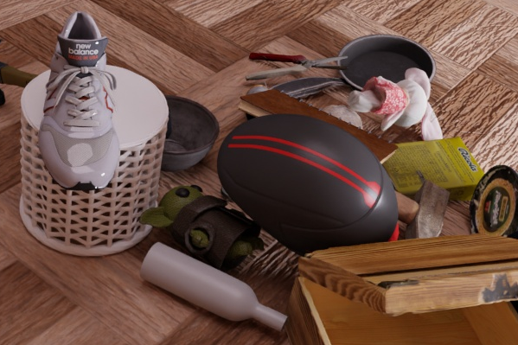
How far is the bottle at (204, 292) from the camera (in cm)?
101.7
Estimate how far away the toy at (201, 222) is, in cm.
108.0
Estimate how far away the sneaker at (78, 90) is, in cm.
91.0
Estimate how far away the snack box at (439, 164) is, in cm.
130.9
